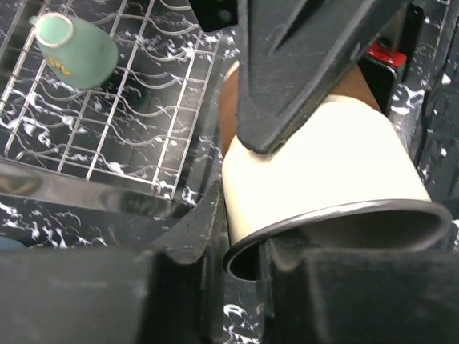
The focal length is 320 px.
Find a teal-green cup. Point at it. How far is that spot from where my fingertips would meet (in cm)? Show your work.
Where the fingertips would meet: pixel (241, 194), depth ~ 14.9 cm
Teal-green cup: pixel (78, 50), depth ~ 35.6 cm
Forward = object depth - fingertip depth = 35.6 - 14.9 = 20.7 cm
Right of the fingertips ~ -18.8 cm
Down from the fingertips ~ -13.8 cm
Straight-line distance = sqrt(forward**2 + right**2 + down**2) = sqrt(20.7**2 + (-18.8)**2 + (-13.8)**2) = 31.2 cm
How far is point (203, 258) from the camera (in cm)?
6.7
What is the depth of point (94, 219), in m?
0.41
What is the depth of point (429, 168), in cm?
37.0
